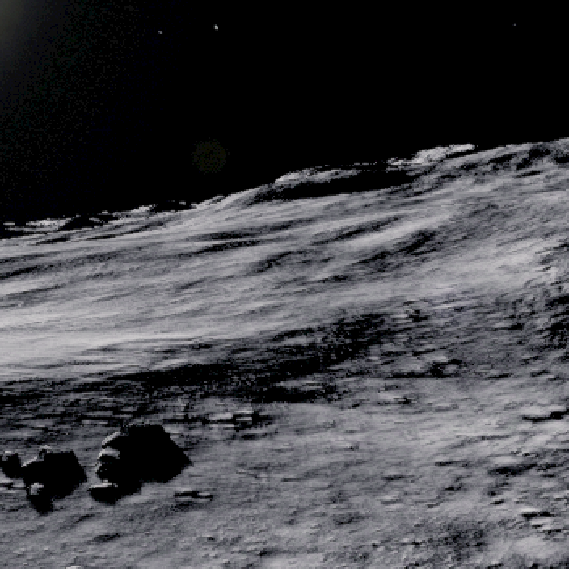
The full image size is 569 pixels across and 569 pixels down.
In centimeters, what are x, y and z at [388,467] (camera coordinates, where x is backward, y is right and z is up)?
(-1583, 312, -528)

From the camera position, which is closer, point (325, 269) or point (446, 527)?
point (446, 527)

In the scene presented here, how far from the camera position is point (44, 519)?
12.4 metres

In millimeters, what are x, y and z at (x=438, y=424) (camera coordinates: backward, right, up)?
(-19057, 5604, -4919)

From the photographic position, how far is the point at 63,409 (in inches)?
761

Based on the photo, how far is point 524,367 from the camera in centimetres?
2415

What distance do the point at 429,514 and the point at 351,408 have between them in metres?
7.69

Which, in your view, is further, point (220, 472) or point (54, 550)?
point (220, 472)

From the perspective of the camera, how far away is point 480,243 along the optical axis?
5703 cm

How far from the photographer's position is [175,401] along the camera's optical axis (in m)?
20.9

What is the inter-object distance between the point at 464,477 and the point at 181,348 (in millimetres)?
17663

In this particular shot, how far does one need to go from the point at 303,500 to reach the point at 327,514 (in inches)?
35.3

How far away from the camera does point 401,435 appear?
18.2m

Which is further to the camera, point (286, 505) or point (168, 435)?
point (168, 435)

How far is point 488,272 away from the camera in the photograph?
43.9 meters

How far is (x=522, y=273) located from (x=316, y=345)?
21.8 meters

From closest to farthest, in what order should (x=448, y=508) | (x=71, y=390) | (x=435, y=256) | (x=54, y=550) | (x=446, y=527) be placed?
(x=54, y=550) → (x=446, y=527) → (x=448, y=508) → (x=71, y=390) → (x=435, y=256)

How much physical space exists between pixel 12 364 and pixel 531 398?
74.2ft

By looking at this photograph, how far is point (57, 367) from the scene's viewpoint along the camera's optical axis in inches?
972

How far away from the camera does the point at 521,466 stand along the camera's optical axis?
15.6 metres

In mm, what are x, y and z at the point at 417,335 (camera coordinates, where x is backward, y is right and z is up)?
(-29939, 7755, -2813)

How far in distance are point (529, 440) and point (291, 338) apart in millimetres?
15608

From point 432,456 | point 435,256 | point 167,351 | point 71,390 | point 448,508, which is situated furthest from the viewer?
point 435,256
